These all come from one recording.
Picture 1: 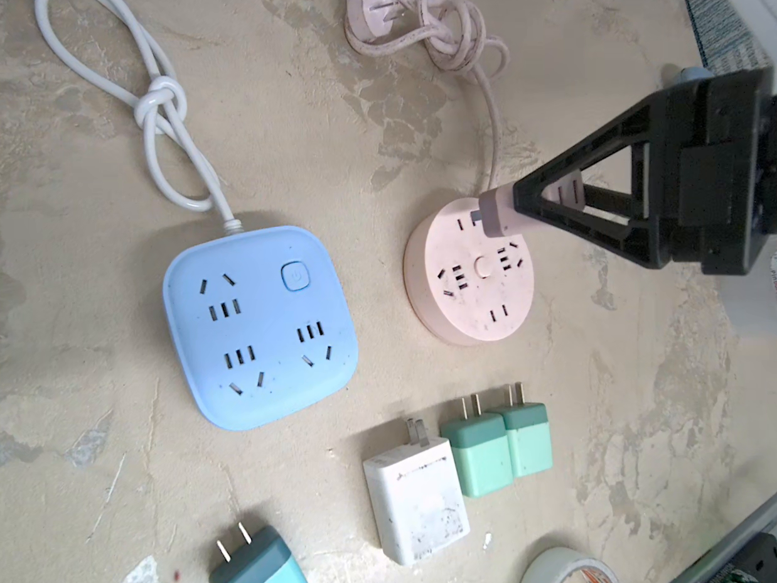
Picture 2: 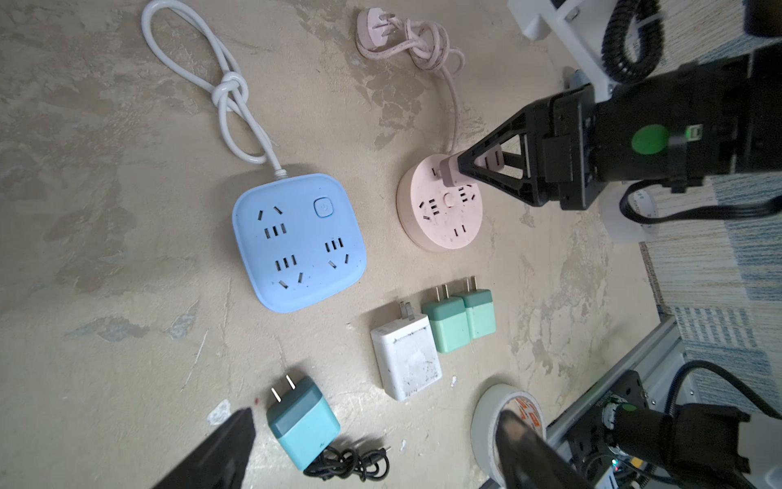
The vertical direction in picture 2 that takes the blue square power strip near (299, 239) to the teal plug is down.
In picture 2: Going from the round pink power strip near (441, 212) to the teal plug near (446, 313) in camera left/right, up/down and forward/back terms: 2 millimetres to the right, 97 millimetres down and 14 millimetres back.
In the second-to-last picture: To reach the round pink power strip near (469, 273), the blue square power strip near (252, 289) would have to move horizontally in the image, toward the right.
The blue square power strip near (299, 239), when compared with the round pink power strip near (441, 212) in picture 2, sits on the left.
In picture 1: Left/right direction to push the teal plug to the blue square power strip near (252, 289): left.
